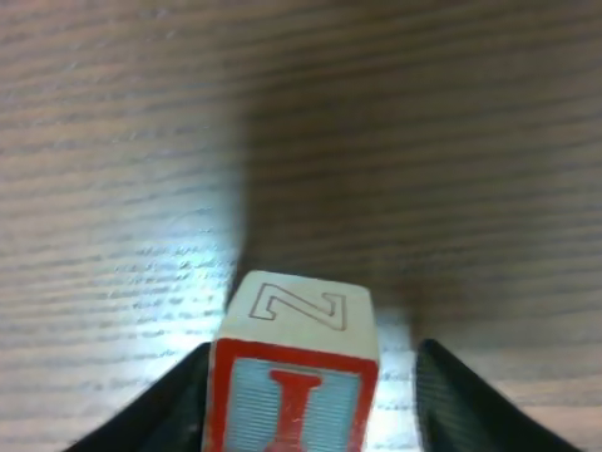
**Question:** Pixel (354, 333) is how far from the camera, in m? Round it. Leave out the unit.
**Answer:** 0.08

**Question:** When you look at this picture and think about how far things are from the camera, which would you say is nearer, pixel (127, 328) or pixel (290, 340)?
**Answer:** pixel (290, 340)

**Question:** At what distance from the camera does pixel (508, 141) appear, in m? Round it. Leave out the unit.
**Answer:** 0.09

**Question:** What is the Euclidean distance between pixel (127, 328) and pixel (320, 102), in m? Round it. Leave out the unit.
**Answer:** 0.08

**Question:** Depth to pixel (226, 132), please. (Unit: m) Round it. Leave out the unit.
**Answer:** 0.09

**Question:** How far from pixel (354, 333) is pixel (241, 271), in m? Round it. Leave out the unit.
**Answer:** 0.04

**Question:** For this image, determine the depth of pixel (241, 271). (Unit: m) Round it. Leave out the unit.
**Answer:** 0.10

**Question:** Range to pixel (320, 102), in m? Round it. Leave out the unit.
**Answer:** 0.09

